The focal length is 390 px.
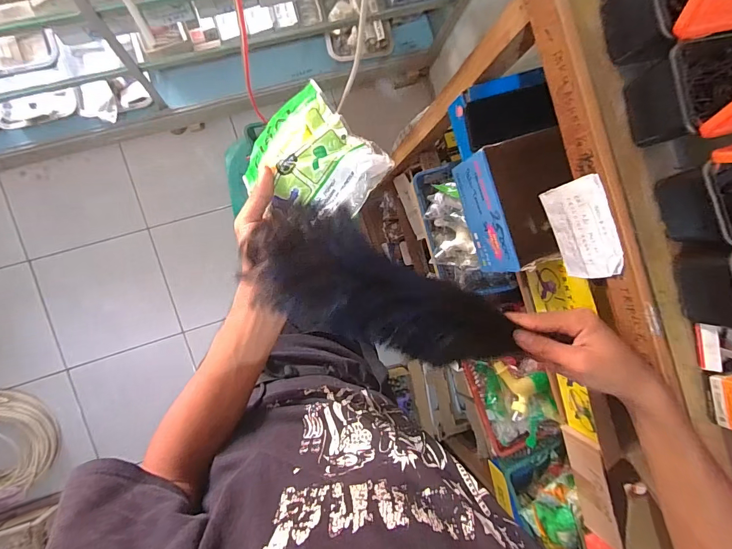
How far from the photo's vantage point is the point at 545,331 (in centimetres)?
38.3

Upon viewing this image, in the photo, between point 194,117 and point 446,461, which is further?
point 194,117

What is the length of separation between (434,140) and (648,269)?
601 mm

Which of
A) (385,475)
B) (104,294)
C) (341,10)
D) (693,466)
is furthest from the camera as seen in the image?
(104,294)

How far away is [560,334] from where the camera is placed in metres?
0.380

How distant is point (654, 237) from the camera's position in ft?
1.272

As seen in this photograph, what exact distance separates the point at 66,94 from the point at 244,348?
1293 mm

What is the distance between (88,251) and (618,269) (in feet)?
5.582

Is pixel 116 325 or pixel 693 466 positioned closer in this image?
pixel 693 466

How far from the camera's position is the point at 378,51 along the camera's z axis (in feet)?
4.535

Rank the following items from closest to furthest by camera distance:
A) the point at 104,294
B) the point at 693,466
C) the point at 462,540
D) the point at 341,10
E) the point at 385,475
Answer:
the point at 462,540 → the point at 385,475 → the point at 693,466 → the point at 341,10 → the point at 104,294

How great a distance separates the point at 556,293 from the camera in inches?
22.91

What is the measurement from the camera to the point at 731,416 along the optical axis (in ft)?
1.219

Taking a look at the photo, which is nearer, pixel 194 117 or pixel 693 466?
pixel 693 466

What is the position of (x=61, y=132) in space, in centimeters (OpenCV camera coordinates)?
(-99.4, -46.4, 125.9)

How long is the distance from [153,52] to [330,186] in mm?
1195

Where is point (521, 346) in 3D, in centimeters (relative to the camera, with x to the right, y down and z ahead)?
(15.7, 7.3, 39.1)

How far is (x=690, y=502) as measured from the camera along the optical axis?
0.360 metres

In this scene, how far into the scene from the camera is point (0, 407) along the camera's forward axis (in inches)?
51.57

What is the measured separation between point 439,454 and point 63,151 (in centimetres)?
165.4

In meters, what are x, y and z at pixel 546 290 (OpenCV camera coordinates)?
(0.286, 0.026, 0.614)

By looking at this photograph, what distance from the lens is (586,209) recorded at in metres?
0.416

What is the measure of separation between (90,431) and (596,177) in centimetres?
177.3
